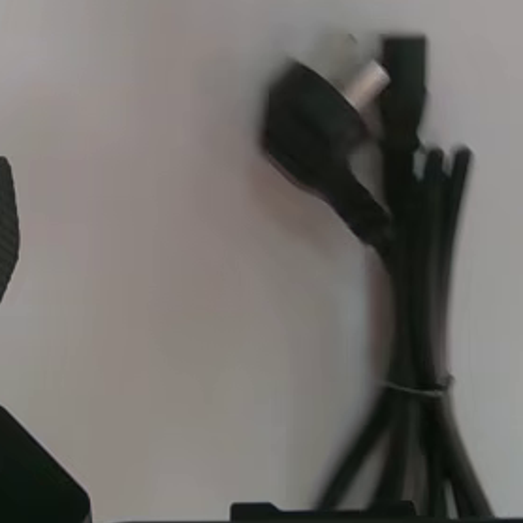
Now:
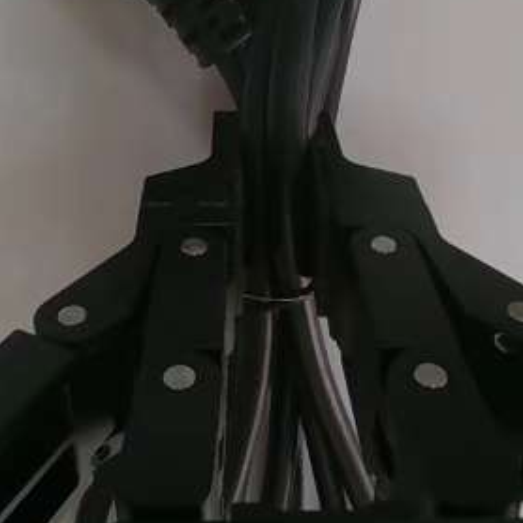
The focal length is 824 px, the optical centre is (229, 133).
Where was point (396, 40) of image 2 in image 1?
[500, 253]
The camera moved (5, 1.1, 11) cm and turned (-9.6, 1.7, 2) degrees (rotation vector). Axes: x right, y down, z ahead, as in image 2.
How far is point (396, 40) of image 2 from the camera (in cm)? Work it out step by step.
Match in image 1: (500, 253)
Lens distortion: small
Corrected for the turn = (500, 253) rotated by (9.6, -1.7, -2) degrees = (472, 105)
Parallax in x = 472 - 396 = 76 px
Pixels from centre = 472 - 229 = 243 px
Depth = (focal length * move right - pixels from centre * move ahead) / parallax = (824 * 5 - 243 * 11) / 76 = (4120 - 2673) / 76 = 1447 / 76 = 19.0 cm
